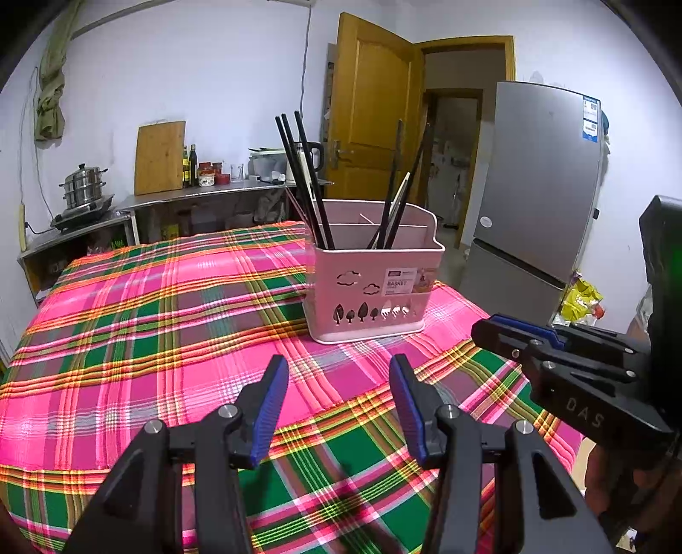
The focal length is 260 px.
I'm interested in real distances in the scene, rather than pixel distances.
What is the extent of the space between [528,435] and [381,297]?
229 millimetres

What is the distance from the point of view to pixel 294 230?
641 mm

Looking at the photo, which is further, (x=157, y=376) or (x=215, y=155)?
(x=215, y=155)

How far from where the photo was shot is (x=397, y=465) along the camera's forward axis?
0.166m

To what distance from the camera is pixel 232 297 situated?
1.140 ft

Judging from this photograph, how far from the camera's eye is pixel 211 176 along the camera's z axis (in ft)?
4.261

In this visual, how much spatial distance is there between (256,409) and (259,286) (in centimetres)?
31.6

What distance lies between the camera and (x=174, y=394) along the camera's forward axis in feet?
0.655

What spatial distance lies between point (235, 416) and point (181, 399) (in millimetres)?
179

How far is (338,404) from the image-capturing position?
217mm

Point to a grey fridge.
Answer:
(537, 191)

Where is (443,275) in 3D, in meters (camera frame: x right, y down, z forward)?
(0.931, -0.155, 2.177)

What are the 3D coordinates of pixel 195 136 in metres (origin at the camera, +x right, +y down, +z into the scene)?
(-0.863, -0.954, 1.214)

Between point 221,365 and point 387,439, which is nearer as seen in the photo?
point 387,439

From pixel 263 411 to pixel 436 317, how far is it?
303 mm

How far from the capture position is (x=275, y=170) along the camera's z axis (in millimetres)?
1427

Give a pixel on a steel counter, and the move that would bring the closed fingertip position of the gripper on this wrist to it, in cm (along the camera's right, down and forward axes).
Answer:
(193, 191), offset (-72.7, -54.8, 98.9)

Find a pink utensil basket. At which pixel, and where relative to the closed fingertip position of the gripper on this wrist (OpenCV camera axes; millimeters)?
[371,290], offset (35, -38, 141)

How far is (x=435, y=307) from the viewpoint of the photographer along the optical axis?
357 millimetres

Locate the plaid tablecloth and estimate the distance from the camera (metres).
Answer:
[149,333], 0.264 metres

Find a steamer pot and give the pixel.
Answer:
[83, 187]

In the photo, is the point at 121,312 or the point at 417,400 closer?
the point at 417,400
